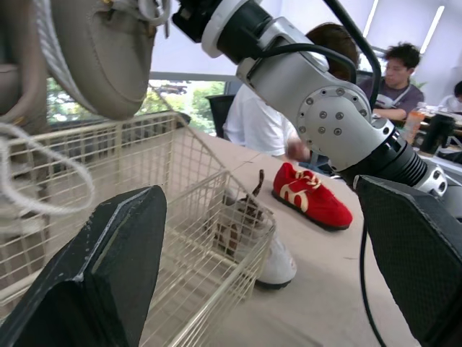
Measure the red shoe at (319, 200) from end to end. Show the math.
Physical size ≈ 15.6 cm
Opposite edges: (277, 174), (351, 221)
Size in the image = √((351 − 277)² + (221 − 174)²) = 88 px
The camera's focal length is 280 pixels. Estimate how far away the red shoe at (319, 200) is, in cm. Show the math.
Distance = focal length × physical size / size in the image = 280 × 15.6 / 88 = 49.6 cm
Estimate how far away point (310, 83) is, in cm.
21.5
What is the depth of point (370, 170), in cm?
22.0
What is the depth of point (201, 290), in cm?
30.0
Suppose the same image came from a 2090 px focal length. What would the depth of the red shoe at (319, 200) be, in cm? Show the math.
Distance = focal length × physical size / size in the image = 2090 × 15.6 / 88 = 370.5 cm
